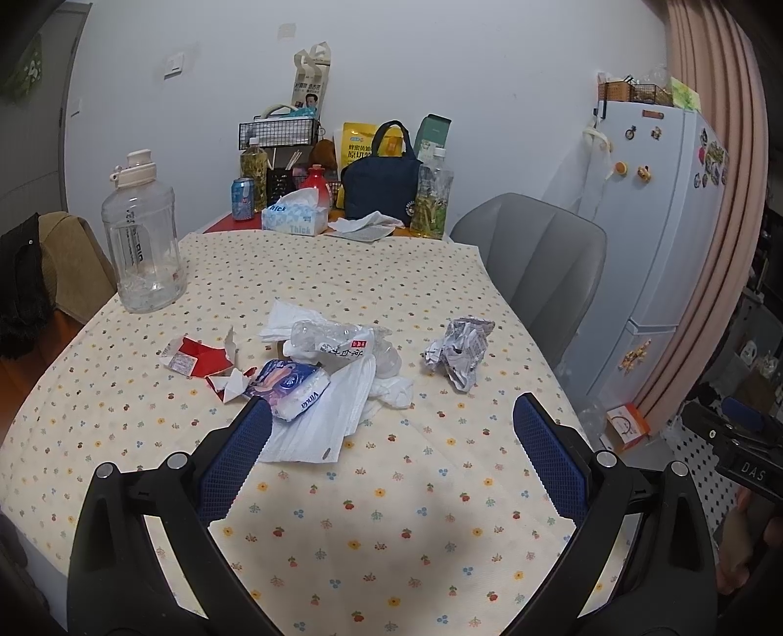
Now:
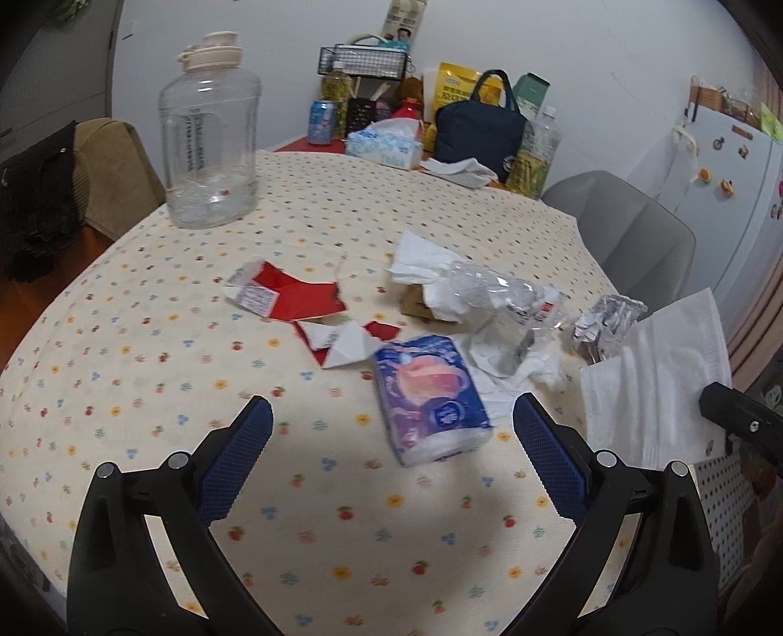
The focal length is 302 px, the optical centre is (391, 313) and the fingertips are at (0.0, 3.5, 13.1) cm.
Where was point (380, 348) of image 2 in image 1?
[247, 386]
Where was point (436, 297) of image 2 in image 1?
[288, 349]
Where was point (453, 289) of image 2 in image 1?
[293, 341]
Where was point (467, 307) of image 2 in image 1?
[311, 352]
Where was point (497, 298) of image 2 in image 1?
[317, 344]
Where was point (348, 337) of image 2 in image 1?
[234, 382]
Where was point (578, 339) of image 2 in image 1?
[428, 362]
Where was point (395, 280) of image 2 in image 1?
[266, 340]
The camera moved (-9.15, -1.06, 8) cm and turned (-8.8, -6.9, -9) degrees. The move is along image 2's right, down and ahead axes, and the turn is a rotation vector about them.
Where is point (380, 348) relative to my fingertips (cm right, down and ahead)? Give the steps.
In image 1: (247, 386)
Lens distortion: too large to triangulate
Depth by eye: about 17.8 cm
Right of the camera = (x - centre x) * depth / focal length = (380 - 391) * 17.8 / 302 = -0.6 cm
Down from the camera = (y - centre y) * depth / focal length = (348 - 313) * 17.8 / 302 = 2.1 cm
From the fingertips = (right, down, depth) - fingertips = (-0.6, 2.1, 17.8) - (0.0, 3.5, 13.1) = (-0.6, -1.4, 4.7) cm
Between the fingers? no
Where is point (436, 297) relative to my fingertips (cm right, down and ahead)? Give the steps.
In image 1: (288, 349)
Lens distortion: small
Corrected for the turn = (288, 349) rotated by (8.8, 6.9, 9) degrees = (327, 289)
Parallax in x = 327 - 436 = -109 px
Pixels from centre = 327 - 391 = -64 px
Depth = (focal length * move right - pixels from centre * move ahead) / parallax = (302 * (-9.15) - (-64) * 8) / (-109) = (-2763.3 - (-512)) / (-109) = -2251.3 / (-109) = 20.7 cm
Right of the camera = (x - centre x) * depth / focal length = (436 - 391) * 20.7 / 302 = 3.1 cm
Down from the camera = (y - centre y) * depth / focal length = (297 - 313) * 20.7 / 302 = -1.1 cm
From the fingertips = (right, down, depth) - fingertips = (3.1, -1.1, 20.7) - (0.0, 3.5, 13.1) = (3.1, -4.6, 7.6) cm
Between the fingers? no
